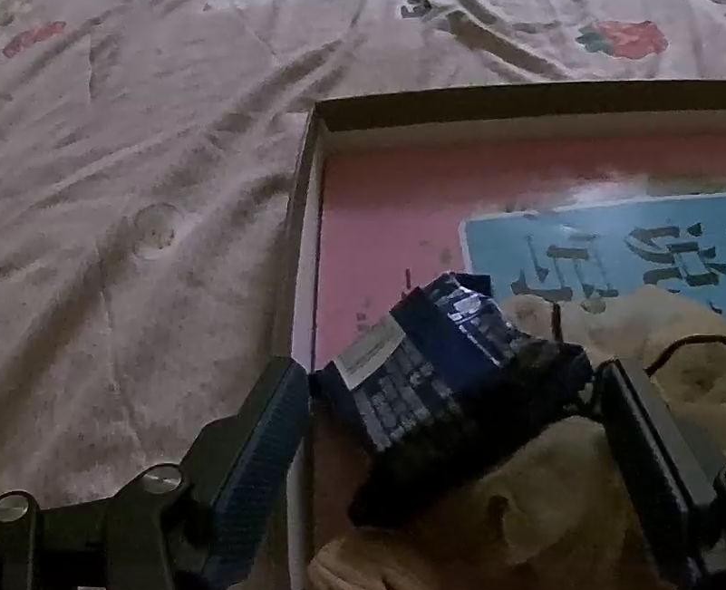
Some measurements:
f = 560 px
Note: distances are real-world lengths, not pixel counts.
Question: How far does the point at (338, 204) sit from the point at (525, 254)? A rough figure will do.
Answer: Just about 3 inches.

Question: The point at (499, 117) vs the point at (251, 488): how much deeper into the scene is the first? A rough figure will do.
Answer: The point at (499, 117) sits 6 inches further back.

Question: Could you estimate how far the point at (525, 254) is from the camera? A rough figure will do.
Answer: The point at (525, 254) sits about 8 inches away.

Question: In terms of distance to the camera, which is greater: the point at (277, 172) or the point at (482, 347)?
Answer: The point at (277, 172) is deeper.

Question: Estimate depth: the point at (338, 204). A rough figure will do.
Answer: It's 9 inches away.

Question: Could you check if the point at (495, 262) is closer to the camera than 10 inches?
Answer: Yes.

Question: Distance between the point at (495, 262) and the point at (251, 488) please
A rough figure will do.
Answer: It's about 6 inches.

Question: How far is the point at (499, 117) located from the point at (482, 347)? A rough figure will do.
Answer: Straight line: 6 inches.

